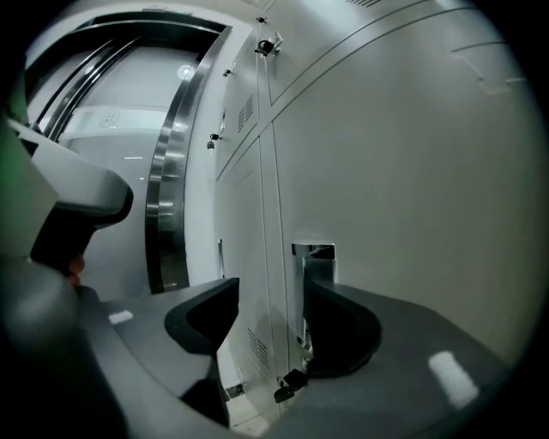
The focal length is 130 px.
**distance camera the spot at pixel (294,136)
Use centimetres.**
11.0

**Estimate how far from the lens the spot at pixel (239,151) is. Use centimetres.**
22.2

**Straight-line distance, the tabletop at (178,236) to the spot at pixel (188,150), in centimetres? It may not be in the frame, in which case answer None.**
None

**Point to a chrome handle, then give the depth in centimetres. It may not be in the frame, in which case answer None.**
(315,251), 10.3 cm

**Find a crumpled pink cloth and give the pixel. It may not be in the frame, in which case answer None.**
None

